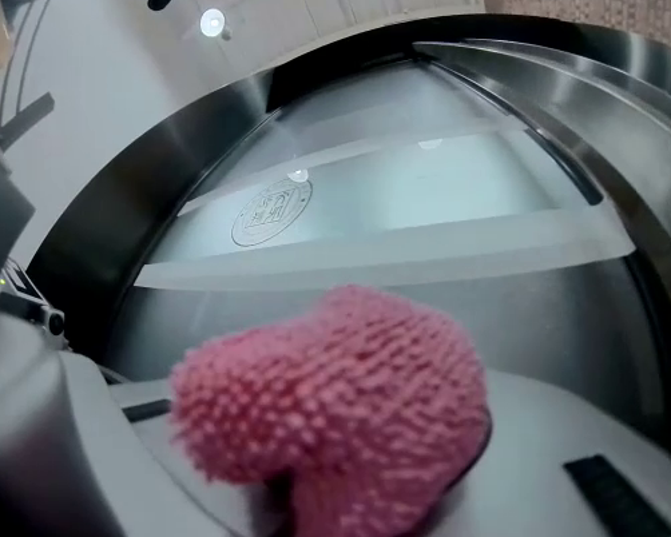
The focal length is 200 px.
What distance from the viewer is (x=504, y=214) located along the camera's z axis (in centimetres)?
11.5

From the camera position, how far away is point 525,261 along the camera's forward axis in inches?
3.69

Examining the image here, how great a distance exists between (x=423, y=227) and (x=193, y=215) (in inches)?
17.55

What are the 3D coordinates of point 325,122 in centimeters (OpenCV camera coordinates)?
(-3.3, -32.8, 38.8)

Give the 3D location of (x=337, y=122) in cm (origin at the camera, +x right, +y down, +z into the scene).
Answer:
(-0.5, -30.5, 35.9)

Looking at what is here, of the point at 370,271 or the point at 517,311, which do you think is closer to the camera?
the point at 517,311

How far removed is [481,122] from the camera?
7.16 inches

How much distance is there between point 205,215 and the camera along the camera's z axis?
34.7 cm

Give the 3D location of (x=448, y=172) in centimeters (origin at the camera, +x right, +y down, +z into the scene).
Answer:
(10.7, -9.1, 16.0)

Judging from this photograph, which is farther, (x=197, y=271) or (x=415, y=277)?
(x=197, y=271)

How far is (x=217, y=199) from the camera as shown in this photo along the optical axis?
0.366 m

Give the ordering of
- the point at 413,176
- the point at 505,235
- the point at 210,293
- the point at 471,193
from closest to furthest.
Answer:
the point at 505,235
the point at 471,193
the point at 413,176
the point at 210,293

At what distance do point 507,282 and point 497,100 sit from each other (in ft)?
1.066

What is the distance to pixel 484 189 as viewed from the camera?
13.3 cm

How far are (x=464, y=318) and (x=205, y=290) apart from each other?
25.3cm

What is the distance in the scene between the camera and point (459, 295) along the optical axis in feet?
0.351

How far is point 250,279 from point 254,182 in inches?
8.74

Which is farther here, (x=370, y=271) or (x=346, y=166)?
(x=346, y=166)

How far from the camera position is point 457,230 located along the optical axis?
0.127 metres

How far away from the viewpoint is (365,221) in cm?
17.1

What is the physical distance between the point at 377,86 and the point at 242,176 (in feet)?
1.634

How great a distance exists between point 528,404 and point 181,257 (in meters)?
0.426

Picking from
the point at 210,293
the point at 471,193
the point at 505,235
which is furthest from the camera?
the point at 210,293
